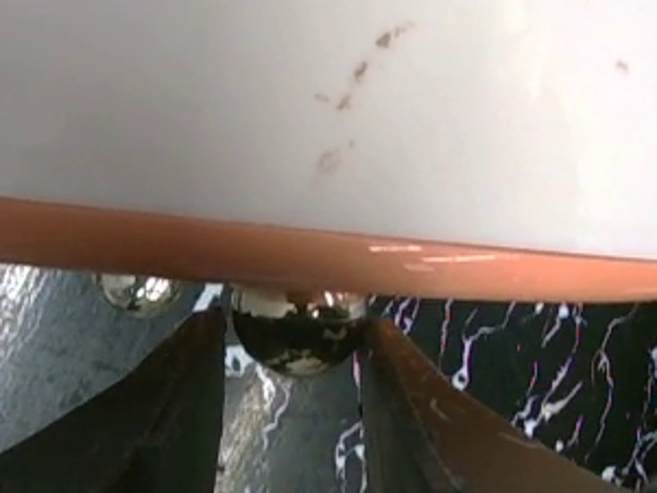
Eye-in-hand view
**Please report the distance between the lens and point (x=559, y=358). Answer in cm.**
The camera is 50.5 centimetres from point (x=559, y=358).

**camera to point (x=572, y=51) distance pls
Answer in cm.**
I'd estimate 11.4 centimetres.

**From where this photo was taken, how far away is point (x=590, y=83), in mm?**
Roughly 117 millimetres from the viewpoint.

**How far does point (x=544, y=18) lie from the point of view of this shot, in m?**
I'd say 0.111 metres.

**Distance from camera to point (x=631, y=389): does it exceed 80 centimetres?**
Nope.

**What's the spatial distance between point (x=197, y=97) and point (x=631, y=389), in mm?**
My estimate is 509 millimetres.

